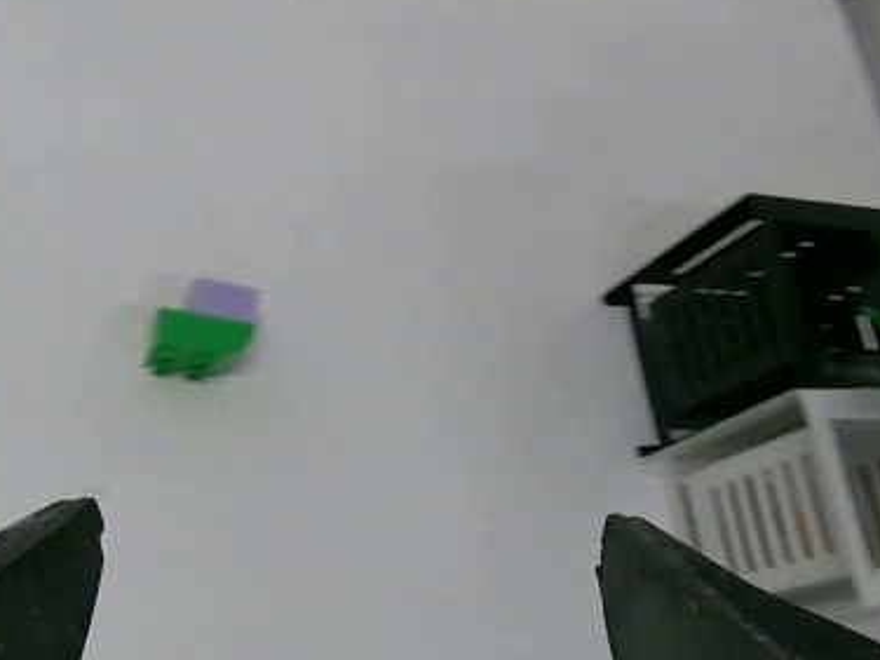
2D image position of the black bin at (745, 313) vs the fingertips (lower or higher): higher
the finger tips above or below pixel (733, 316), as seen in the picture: below
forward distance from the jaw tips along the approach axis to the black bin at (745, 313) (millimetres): 279
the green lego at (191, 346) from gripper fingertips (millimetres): 300
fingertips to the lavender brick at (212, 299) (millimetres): 314
